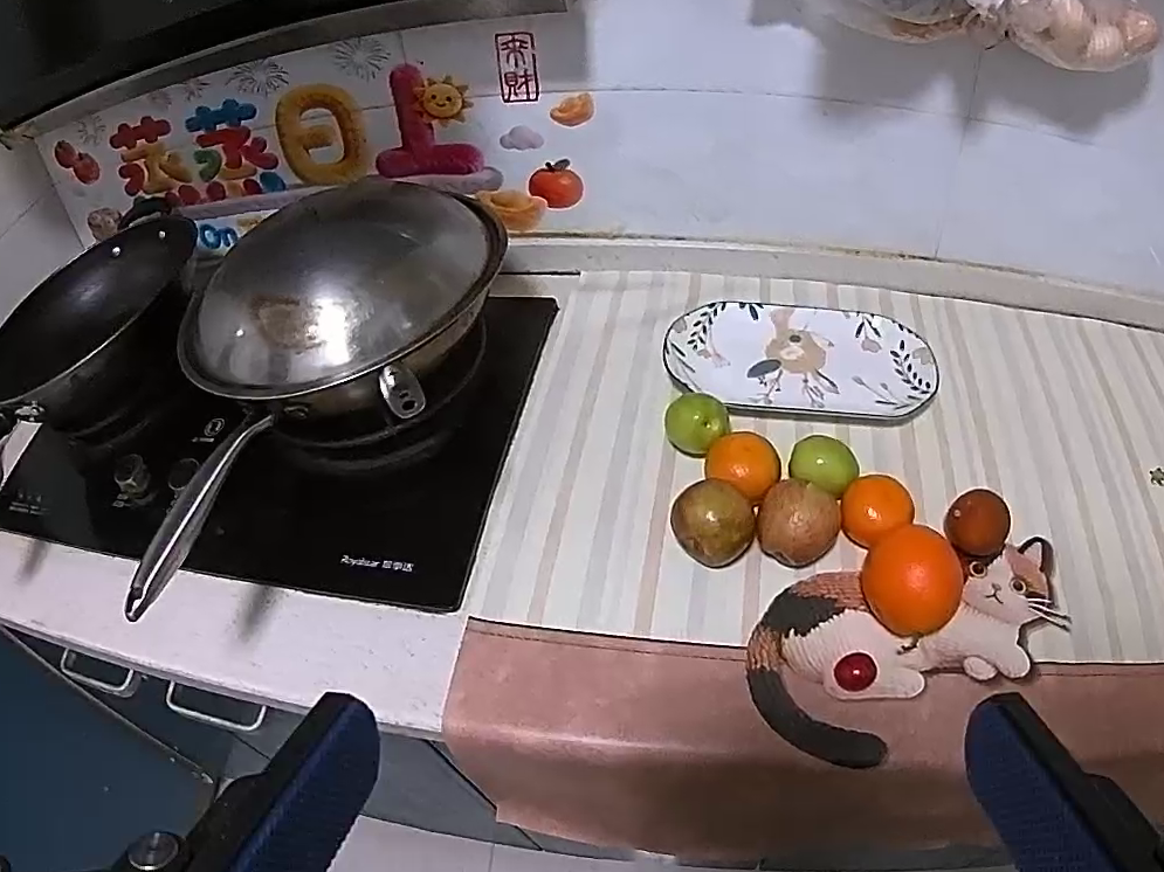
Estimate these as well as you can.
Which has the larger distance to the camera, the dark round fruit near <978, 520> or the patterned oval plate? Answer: Probably the patterned oval plate.
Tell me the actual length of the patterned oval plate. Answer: 11.0 inches end to end.
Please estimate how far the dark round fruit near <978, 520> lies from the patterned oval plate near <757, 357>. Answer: Best guess: 11.3 inches.
